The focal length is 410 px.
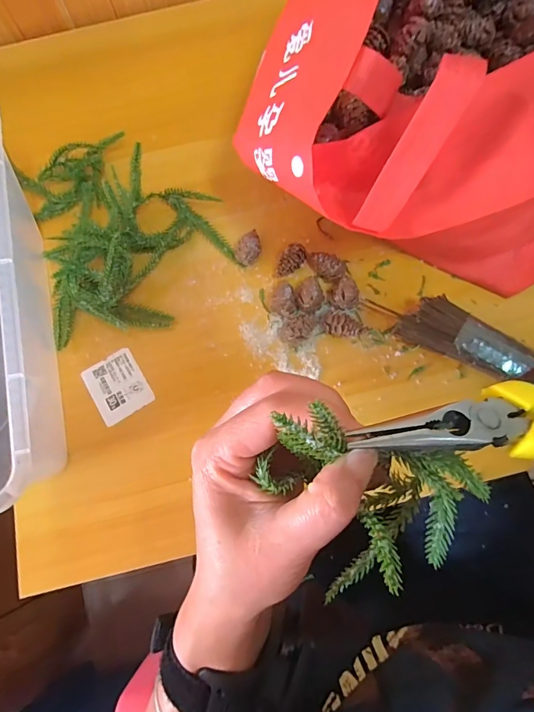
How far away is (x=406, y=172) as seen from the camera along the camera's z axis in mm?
243

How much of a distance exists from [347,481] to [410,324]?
233 millimetres

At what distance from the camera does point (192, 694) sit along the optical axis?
0.619 feet

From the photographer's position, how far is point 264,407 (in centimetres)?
16.2

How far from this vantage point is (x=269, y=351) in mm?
369

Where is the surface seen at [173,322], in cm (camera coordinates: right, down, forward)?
(-8.7, -3.2, 38.1)

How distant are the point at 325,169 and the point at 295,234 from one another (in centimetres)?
11.7

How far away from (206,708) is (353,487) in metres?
0.132

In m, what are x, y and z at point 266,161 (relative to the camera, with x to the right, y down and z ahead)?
(0.000, -0.132, 0.278)

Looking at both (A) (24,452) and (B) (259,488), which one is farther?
(A) (24,452)

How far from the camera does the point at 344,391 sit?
35.7 centimetres

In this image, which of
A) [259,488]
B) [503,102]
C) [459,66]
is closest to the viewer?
[259,488]

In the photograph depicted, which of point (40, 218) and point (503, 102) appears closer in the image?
point (503, 102)

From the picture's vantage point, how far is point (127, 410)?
1.193ft

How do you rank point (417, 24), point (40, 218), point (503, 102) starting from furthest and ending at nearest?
1. point (40, 218)
2. point (417, 24)
3. point (503, 102)

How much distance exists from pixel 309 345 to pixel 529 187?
0.195 metres

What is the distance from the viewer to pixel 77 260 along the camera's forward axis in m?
0.358

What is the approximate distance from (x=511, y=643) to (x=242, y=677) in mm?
149

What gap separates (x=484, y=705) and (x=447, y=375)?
0.233 metres

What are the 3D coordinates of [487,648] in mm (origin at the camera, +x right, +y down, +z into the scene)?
(121, 161, 225)

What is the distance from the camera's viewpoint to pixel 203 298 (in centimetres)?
38.7

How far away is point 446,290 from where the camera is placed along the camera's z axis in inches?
14.86

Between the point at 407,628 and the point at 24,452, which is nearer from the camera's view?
the point at 24,452
